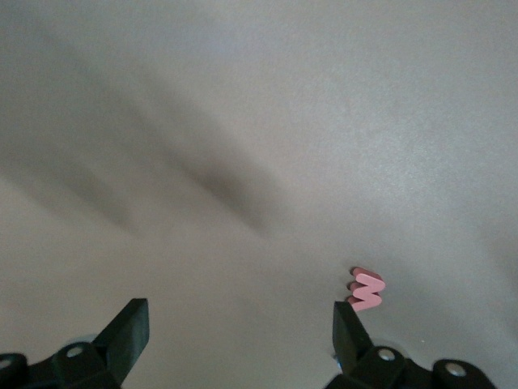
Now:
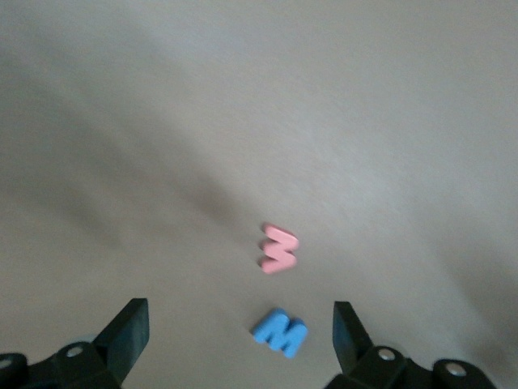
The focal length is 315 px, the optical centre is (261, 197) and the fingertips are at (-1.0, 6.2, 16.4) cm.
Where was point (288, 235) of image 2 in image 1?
[376, 279]
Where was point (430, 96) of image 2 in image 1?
out of view
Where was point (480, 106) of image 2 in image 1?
out of view
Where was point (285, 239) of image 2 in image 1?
[373, 283]
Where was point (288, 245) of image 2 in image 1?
[376, 289]
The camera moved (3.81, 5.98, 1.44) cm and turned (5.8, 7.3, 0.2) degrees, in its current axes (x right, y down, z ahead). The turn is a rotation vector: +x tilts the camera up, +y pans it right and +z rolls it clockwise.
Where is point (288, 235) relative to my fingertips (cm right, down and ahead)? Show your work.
Match in image 1: (376, 279)
Lens distortion: small
Without the rotation = (376, 279) rotated by (-5.8, -7.3, -0.2) degrees = (335, 310)
Disparity in y = 310 - 235 = 75 px
Pixels from centre = 310 - 197 = 113 px
Depth = (focal length * move down - pixels from centre * move ahead) / disparity = (315 * 5.98 - 113 * 1.44) / 75 = (1883.7 - 162.72) / 75 = 1720.98 / 75 = 22.9 cm
Right of the camera = (x - centre x) * depth / focal length = (288 - 261) * 22.9 / 315 = 2.0 cm
Down from the camera = (y - centre y) * depth / focal length = (235 - 197) * 22.9 / 315 = 2.8 cm
Offset = (right, down, depth) - fingertips = (2.0, 2.8, 22.9) - (-1.0, 6.2, 16.4) = (3.0, -3.4, 6.5) cm
Would the fingertips close on that exact spot? no
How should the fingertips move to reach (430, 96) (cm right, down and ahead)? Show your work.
Match in image 1: out of view, so can't triangulate
Depth ≈ 22.2 cm
Right of the camera ≈ 12.1 cm
Down from the camera ≈ -7.2 cm
Offset = (right, down, depth) - fingertips = (12.1, -7.2, 22.2) - (-1.0, 6.2, 16.4) = (13.1, -13.4, 5.8) cm
Would the fingertips close on that exact spot? no
